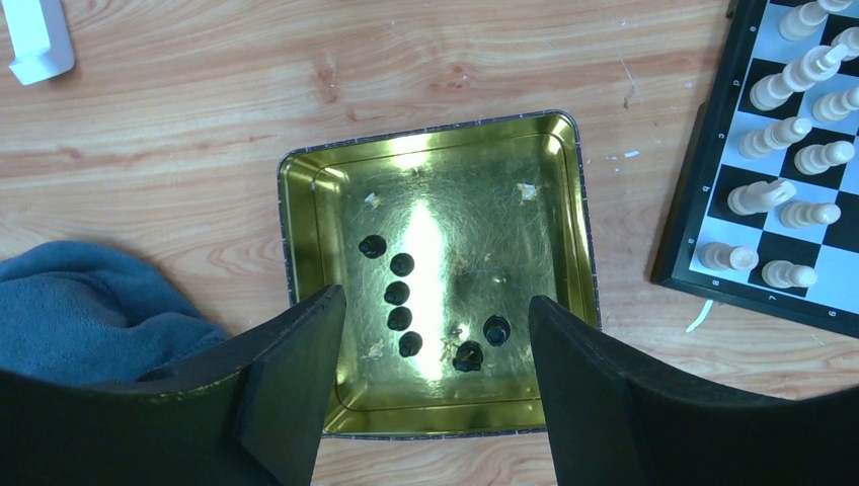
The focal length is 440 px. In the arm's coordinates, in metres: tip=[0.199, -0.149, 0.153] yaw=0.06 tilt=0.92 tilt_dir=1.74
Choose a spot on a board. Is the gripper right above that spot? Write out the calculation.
Board: at (822, 247)
Spot straight below the gripper: (465, 284)
Gap right in the picture ≈ 0.203 m
Gap up in the picture ≈ 0.027 m
Picture right, in the arm's axes = (cos(yaw), sin(yaw)) = (cos(0.06), sin(0.06)) = (0.998, 0.060)
Picture up, in the arm's axes = (-sin(yaw), cos(yaw)) = (-0.060, 0.998)
Move = gap right × picture right + gap up × picture up = 0.203 × (0.998, 0.060) + 0.027 × (-0.060, 0.998) = (0.201, 0.039) m
Target = tip + move = (0.199, -0.149) + (0.201, 0.039) = (0.400, -0.110) m
Distance to move = √(0.201² + 0.039²) = 0.205 m
Lined up (within 0.02 m)? 0.205 ≥ 0.02, so no
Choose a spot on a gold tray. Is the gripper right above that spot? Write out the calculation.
Gold tray: at (463, 189)
Spot straight below the gripper: (465, 284)
Gap right in the picture ≈ -0.002 m
Gap up in the picture ≈ 0.062 m
Picture right, in the arm's axes = (cos(yaw), sin(yaw)) = (cos(0.06), sin(0.06)) = (0.998, 0.060)
Picture up, in the arm's axes = (-sin(yaw), cos(yaw)) = (-0.060, 0.998)
Move = gap right × picture right + gap up × picture up = -0.002 × (0.998, 0.060) + 0.062 × (-0.060, 0.998) = (-0.006, 0.062) m
Target = tip + move = (0.199, -0.149) + (-0.006, 0.062) = (0.193, -0.087) m
Distance to move = √((-0.006)² + 0.062²) = 0.062 m
Lined up (within 0.02 m)? 0.062 ≥ 0.02, so no
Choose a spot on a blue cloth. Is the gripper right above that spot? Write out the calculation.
Blue cloth: at (99, 323)
Spot straight below the gripper: (465, 284)
Gap right in the picture ≈ -0.214 m
Gap up in the picture ≈ -0.027 m
Picture right, in the arm's axes = (cos(yaw), sin(yaw)) = (cos(0.06), sin(0.06)) = (0.998, 0.060)
Picture up, in the arm's axes = (-sin(yaw), cos(yaw)) = (-0.060, 0.998)
Move = gap right × picture right + gap up × picture up = -0.214 × (0.998, 0.060) + (-0.027) × (-0.060, 0.998) = (-0.212, -0.040) m
Target = tip + move = (0.199, -0.149) + (-0.212, -0.040) = (-0.013, -0.189) m
Distance to move = √((-0.212)² + (-0.040)²) = 0.216 m
Lined up (within 0.02 m)? 0.216 ≥ 0.02, so no
